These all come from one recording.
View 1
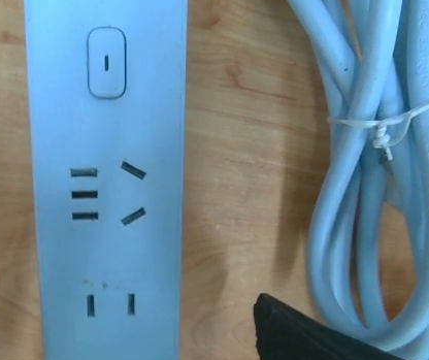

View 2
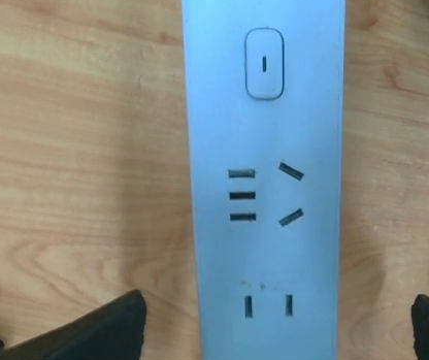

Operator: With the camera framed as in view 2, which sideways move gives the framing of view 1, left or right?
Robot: right
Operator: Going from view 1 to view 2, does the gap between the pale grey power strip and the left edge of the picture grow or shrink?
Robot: grow
